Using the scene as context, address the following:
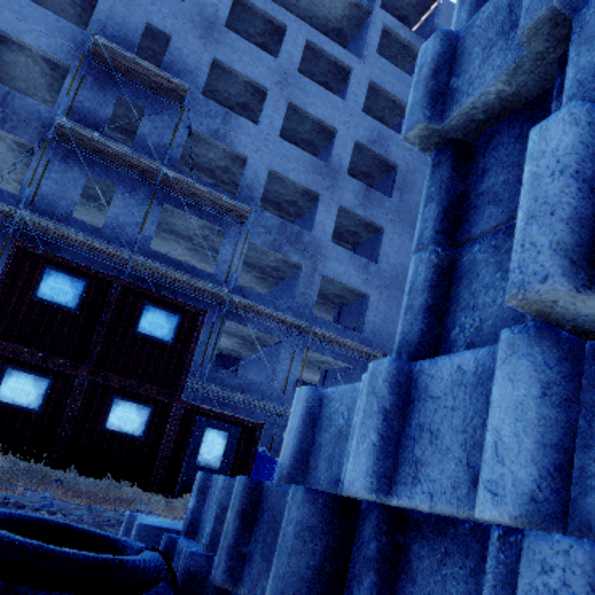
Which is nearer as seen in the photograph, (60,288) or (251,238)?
(60,288)

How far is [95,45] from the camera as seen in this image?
75.5 ft

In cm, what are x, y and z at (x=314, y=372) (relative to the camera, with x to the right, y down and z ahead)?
(105, 460, 3024)

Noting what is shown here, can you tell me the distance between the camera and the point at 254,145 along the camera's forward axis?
86.4 ft

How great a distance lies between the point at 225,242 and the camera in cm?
2435

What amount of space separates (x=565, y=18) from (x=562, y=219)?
0.65 meters

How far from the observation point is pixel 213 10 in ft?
89.4

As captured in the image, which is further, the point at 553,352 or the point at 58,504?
the point at 58,504

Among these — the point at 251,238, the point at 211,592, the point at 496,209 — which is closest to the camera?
the point at 496,209

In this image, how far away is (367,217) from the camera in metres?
28.2

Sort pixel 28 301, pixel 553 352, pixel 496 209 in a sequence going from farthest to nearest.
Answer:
1. pixel 28 301
2. pixel 496 209
3. pixel 553 352

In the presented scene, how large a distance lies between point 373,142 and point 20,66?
1712 centimetres

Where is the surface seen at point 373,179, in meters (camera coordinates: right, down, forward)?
(4.72, -6.88, 32.55)

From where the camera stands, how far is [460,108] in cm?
158

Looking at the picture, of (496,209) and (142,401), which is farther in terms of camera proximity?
(142,401)

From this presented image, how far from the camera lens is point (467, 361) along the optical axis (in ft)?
3.85

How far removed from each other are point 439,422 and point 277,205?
29.5 m

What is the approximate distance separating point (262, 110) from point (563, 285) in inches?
1093

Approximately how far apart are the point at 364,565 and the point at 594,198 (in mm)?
992

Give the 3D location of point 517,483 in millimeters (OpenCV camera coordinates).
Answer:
(383, 325, 841)

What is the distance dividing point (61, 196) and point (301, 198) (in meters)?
12.0

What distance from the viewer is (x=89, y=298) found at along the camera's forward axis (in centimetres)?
1350

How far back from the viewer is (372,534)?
127cm
